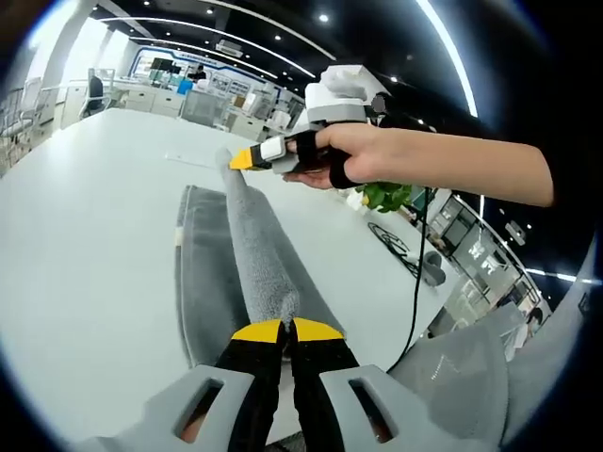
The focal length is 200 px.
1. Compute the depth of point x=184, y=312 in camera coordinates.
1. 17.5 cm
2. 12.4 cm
1
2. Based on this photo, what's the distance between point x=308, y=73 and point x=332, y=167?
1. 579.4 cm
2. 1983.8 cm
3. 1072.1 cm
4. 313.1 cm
1
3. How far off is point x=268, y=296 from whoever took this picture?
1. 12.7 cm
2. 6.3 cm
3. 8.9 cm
1
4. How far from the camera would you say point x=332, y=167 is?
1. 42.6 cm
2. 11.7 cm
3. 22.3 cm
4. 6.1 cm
3
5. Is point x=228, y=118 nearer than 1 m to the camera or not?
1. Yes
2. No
2
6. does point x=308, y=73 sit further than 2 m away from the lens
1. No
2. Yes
2
